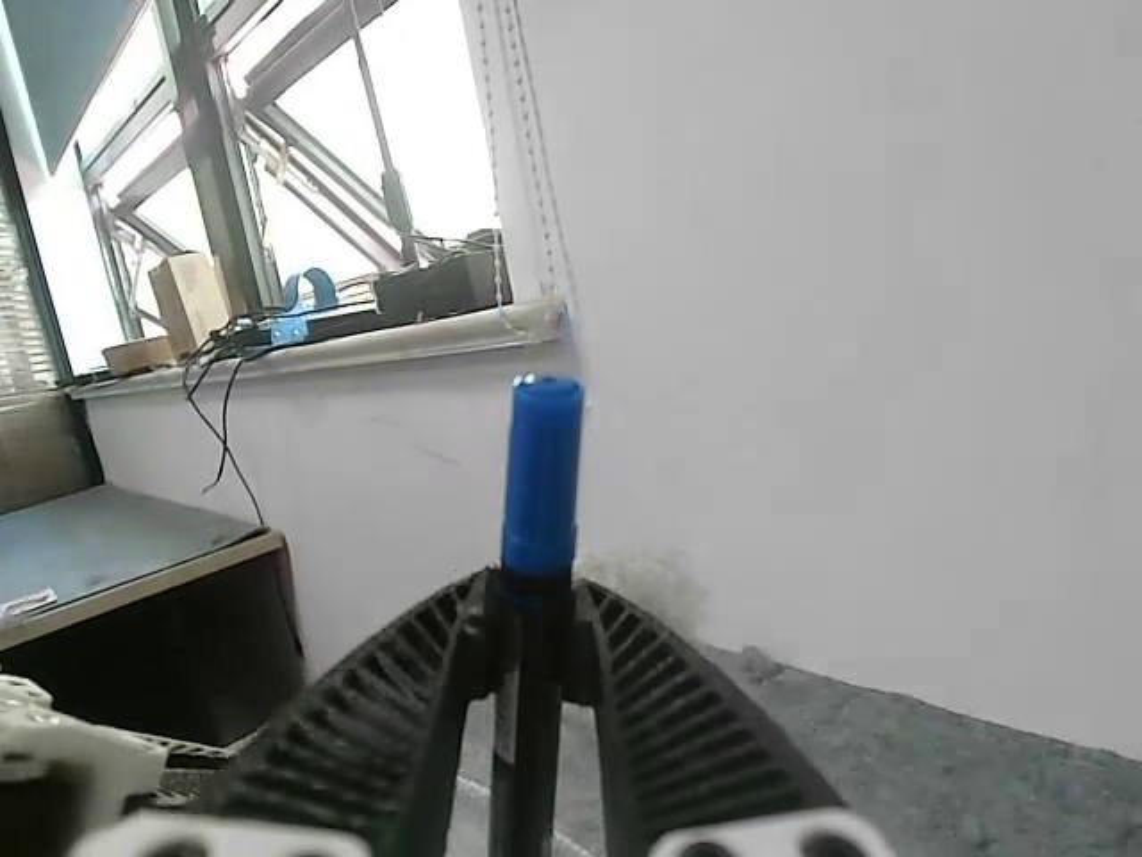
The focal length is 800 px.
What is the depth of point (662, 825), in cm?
8.0
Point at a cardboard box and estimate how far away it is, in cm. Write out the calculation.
Position in the image: (184, 300)
Opposite edges: (159, 312), (225, 293)
Apparent size = sqrt((225 - 159)^2 + (312 - 293)^2) = 69 px
Actual size: about 12.7 cm
Distance = focal length * actual size / apparent size = 800 * 12.7 / 69 = 147.2 cm
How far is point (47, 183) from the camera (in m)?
2.225
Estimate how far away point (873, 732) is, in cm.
48.7
